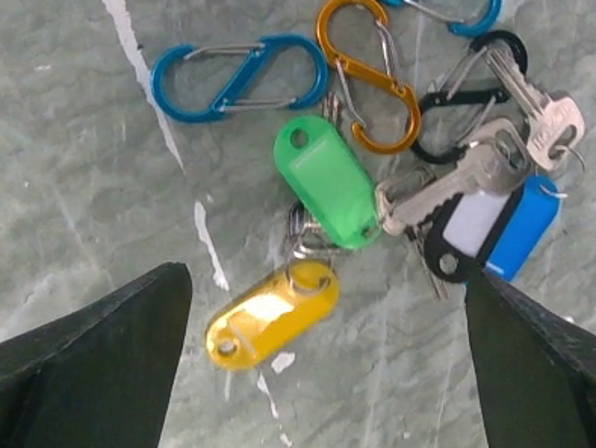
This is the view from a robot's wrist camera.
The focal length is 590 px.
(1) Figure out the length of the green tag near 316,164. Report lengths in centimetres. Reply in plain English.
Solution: The maximum extent of the green tag near 316,164 is roughly 4.8 cm.
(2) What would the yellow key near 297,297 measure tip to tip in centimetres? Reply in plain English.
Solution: Measured end to end, the yellow key near 297,297 is approximately 4.9 cm.
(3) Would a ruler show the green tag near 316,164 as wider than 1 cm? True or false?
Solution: true
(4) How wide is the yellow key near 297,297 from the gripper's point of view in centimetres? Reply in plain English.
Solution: In reality, the yellow key near 297,297 is 2.2 cm wide.
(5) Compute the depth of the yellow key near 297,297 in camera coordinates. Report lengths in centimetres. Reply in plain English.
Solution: In camera coordinates, the yellow key near 297,297 has a depth of 19.6 cm.
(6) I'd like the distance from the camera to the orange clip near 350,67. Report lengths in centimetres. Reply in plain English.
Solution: The estimated depth of the orange clip near 350,67 from the camera is 18.1 cm.
